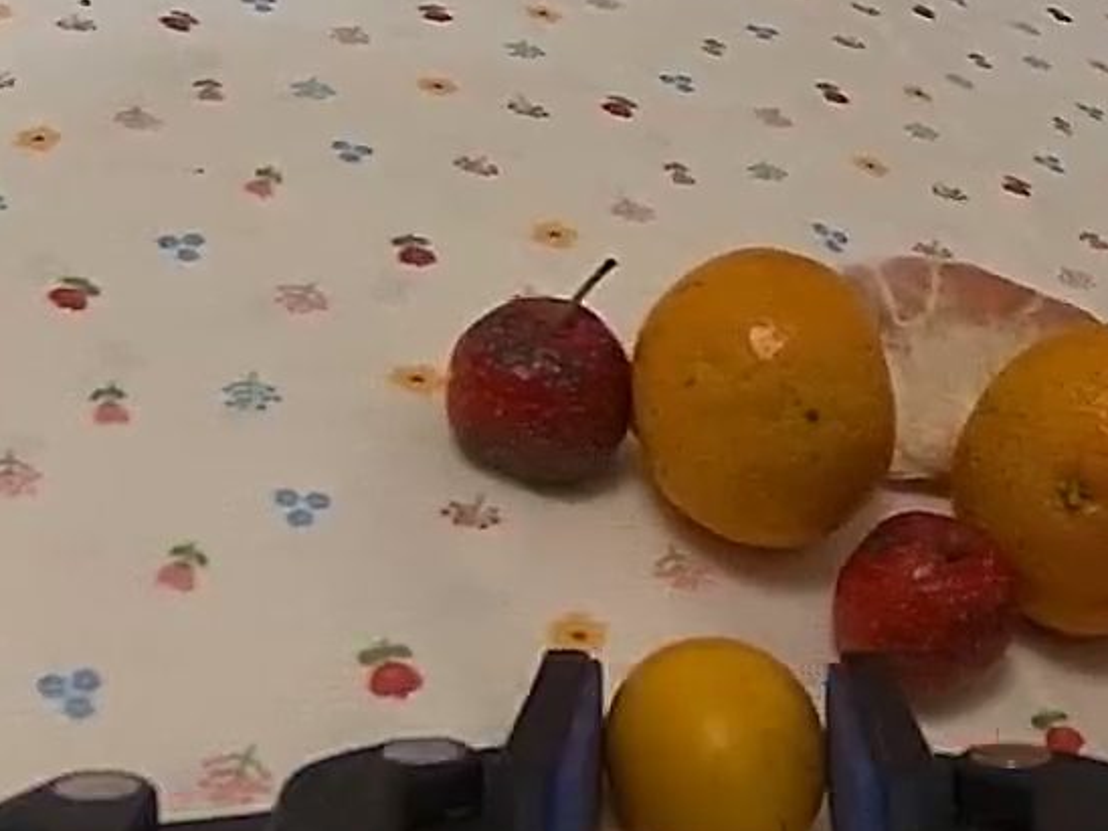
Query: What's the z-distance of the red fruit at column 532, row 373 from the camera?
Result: 197mm
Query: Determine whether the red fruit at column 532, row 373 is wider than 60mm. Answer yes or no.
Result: No
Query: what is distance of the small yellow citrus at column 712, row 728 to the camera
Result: 145mm
